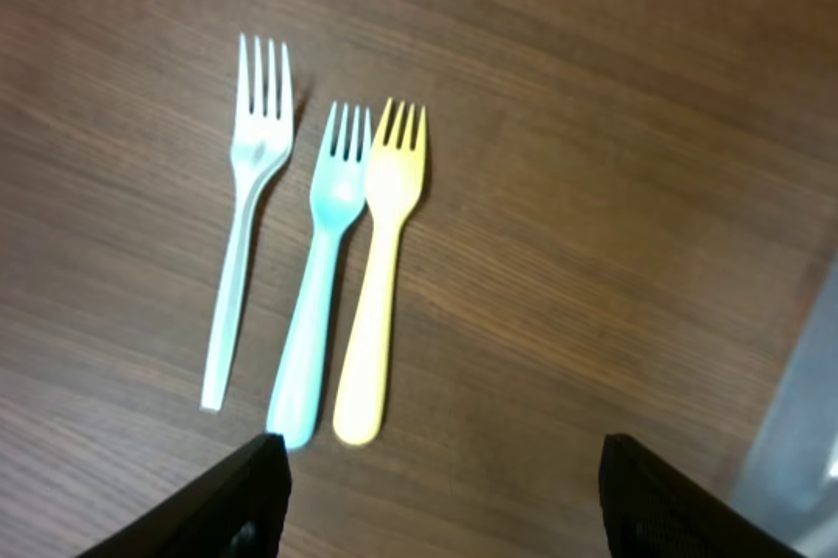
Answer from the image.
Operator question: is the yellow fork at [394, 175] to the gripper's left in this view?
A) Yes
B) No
A) Yes
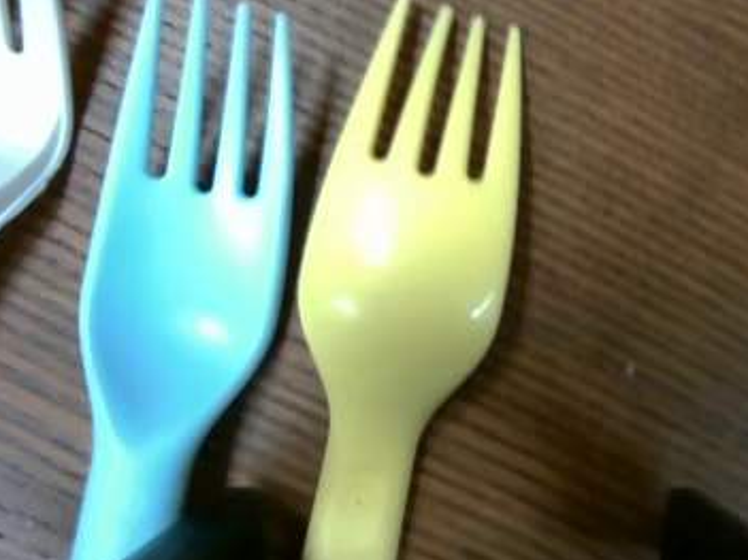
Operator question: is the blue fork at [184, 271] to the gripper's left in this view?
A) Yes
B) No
A) Yes
